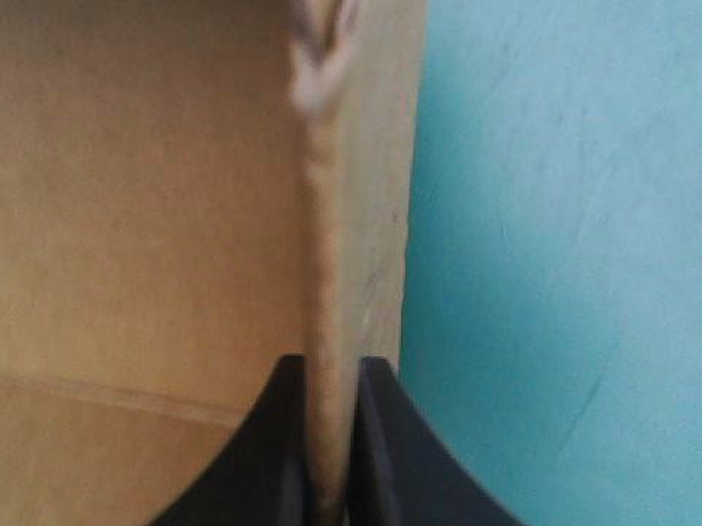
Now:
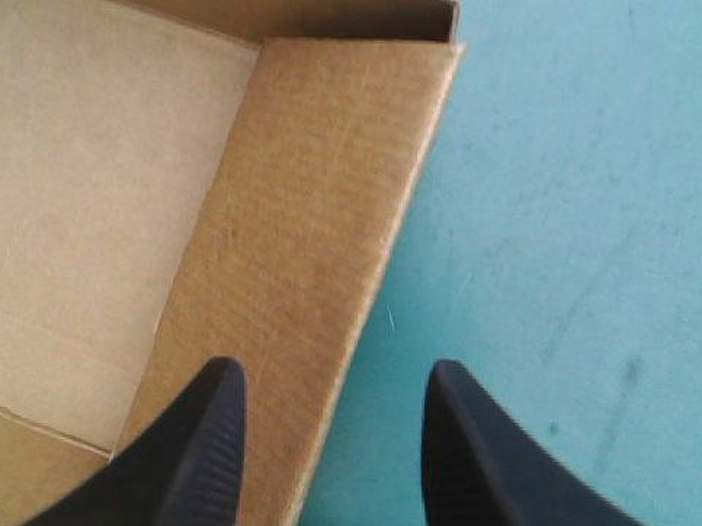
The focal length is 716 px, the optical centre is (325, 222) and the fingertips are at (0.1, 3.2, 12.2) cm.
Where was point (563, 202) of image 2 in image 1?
out of view
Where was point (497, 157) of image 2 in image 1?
[646, 2]
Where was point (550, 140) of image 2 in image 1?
out of view
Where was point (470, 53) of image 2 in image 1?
out of view
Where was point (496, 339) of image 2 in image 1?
[646, 253]
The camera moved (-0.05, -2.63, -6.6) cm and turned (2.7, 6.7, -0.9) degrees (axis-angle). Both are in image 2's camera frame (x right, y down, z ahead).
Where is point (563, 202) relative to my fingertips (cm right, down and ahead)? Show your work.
In image 1: out of view, so can't triangulate
Depth ≈ 28.5 cm
Right of the camera = (x − centre x) × depth / focal length = (563 − 325) × 28.5 / 716 = 9.5 cm
Down from the camera = (y − centre y) × depth / focal length = (202 − 222) × 28.5 / 716 = -0.8 cm
From the fingertips = (right, down, depth) − fingertips = (9.5, -0.8, 28.5) − (0.1, 3.2, 12.2) = (9.4, -4.0, 16.3) cm
Between the fingers? no
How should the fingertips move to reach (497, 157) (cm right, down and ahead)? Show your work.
In image 1: (646, 2)
Lens distortion: small
With the camera's turn undone = (646, 2) rotated by (-2.7, -6.7, 0.9) degrees = (550, 51)
Parallax in y = 51 − 157 = -106 px
Pixels from centre = 51 − 222 = -171 px
Depth = (focal length × move down − pixels from centre × move ahead) / parallax = (716 × (-2.63) − (-171) × (-6.6)) / (-106) = (-1883.08 − 1128.6) / (-106) = -3011.68 / (-106) = 28.4 cm
Right of the camera = (x − centre x) × depth / focal length = (497 − 325) × 28.4 / 716 = 6.8 cm
Down from the camera = (y − centre y) × depth / focal length = (157 − 222) × 28.4 / 716 = -2.6 cm
From the fingertips = (right, down, depth) − fingertips = (6.8, -2.6, 28.4) − (0.1, 3.2, 12.2) = (6.7, -5.8, 16.2) cm
Between the fingers? no
